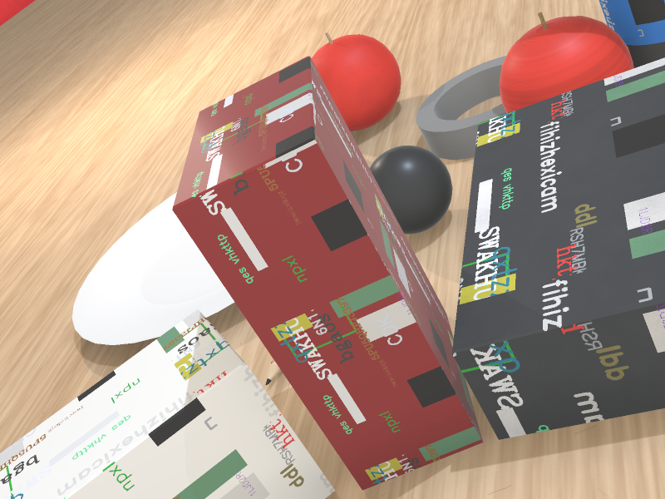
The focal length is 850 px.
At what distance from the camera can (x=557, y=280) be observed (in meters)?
0.35

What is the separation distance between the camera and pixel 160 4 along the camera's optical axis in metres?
1.93

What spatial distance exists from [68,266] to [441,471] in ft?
1.77

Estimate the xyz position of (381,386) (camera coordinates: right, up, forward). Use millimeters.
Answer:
(21, -58, 358)

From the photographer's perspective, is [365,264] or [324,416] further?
[324,416]

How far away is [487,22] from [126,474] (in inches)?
23.85

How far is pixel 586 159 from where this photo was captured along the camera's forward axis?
1.374 ft

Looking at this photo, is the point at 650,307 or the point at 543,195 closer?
the point at 650,307

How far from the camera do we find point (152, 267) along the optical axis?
0.70 metres

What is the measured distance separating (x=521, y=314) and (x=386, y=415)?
0.240 feet

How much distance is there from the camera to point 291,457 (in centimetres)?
37.9

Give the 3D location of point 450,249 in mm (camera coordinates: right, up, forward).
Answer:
(72, 0, 518)

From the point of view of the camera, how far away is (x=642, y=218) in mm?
359

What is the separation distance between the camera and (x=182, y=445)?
0.35m

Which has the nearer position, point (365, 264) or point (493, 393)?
point (365, 264)

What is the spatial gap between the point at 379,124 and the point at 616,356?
43.3 centimetres

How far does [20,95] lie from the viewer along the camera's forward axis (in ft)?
5.99
